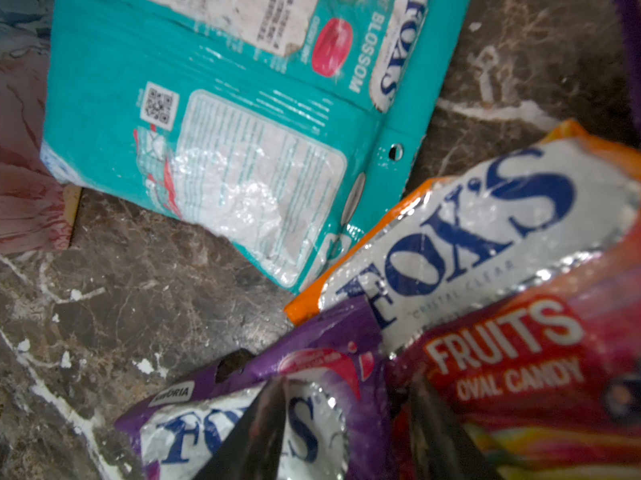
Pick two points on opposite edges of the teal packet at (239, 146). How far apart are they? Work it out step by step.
Actual span ≈ 15.6 cm
Opposite edges: (42, 146), (419, 146)
Span in pixels = 419 - 42 = 377 px
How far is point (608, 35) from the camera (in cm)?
9.5
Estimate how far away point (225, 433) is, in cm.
10.0
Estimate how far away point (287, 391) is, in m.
0.090
